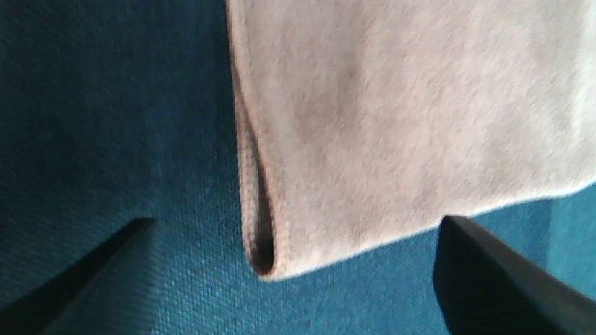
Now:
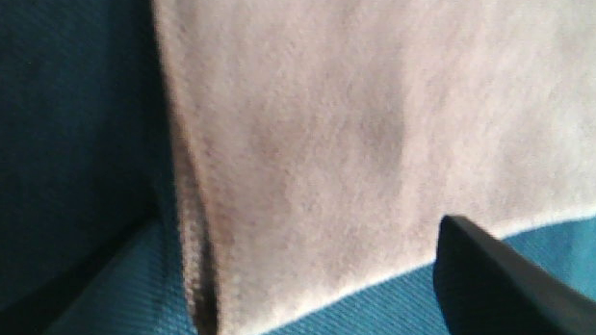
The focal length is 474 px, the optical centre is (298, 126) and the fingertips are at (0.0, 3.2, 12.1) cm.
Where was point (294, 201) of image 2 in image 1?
[326, 172]
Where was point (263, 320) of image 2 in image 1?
[305, 259]
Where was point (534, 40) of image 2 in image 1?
[512, 50]
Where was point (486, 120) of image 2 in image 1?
[475, 113]
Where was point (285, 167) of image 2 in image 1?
[319, 145]
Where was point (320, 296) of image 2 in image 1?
[345, 247]
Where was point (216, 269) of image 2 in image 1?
[273, 215]
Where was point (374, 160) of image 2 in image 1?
[386, 142]
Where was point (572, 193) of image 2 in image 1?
[548, 174]
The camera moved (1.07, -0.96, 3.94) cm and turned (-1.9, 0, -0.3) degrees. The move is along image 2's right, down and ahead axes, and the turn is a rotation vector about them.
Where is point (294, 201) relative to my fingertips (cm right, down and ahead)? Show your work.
In image 1: (326, 172)
Lens distortion: small
Corrected for the turn = (326, 172) rotated by (1.9, 0, 0.3) degrees = (326, 156)
Disparity in y = 156 - 201 = -45 px
Pixels from centre = 156 - 126 = 30 px
Depth = (focal length * move down - pixels from centre * move ahead) / disparity = (474 * (-0.96) - 30 * 3.94) / (-45) = (-455.04 - 118.2) / (-45) = -573.24 / (-45) = 12.7 cm
Right of the camera = (x - centre x) * depth / focal length = (294 - 298) * 12.7 / 474 = -0.1 cm
Down from the camera = (y - centre y) * depth / focal length = (201 - 126) * 12.7 / 474 = 2.0 cm
From the fingertips = (right, down, depth) - fingertips = (-0.1, 2.0, 12.7) - (0.0, 3.2, 12.1) = (-0.1, -1.2, 0.6) cm
Would closing now pinch that exact spot? maybe
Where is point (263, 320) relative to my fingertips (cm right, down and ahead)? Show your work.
In image 1: (305, 259)
Lens distortion: small
Corrected for the turn = (305, 259) rotated by (1.9, 0, 0.3) degrees = (304, 242)
Disparity in y = 242 - 320 = -78 px
Pixels from centre = 242 - 126 = 116 px
Depth = (focal length * move down - pixels from centre * move ahead) / disparity = (474 * (-0.96) - 116 * 3.94) / (-78) = (-455.04 - 457.04) / (-78) = -912.08 / (-78) = 11.7 cm
Right of the camera = (x - centre x) * depth / focal length = (263 - 298) * 11.7 / 474 = -0.9 cm
Down from the camera = (y - centre y) * depth / focal length = (320 - 126) * 11.7 / 474 = 4.8 cm
From the fingertips = (right, down, depth) - fingertips = (-0.9, 4.8, 11.7) - (0.0, 3.2, 12.1) = (-0.9, 1.6, -0.4) cm
Would closing now pinch that exact spot? maybe
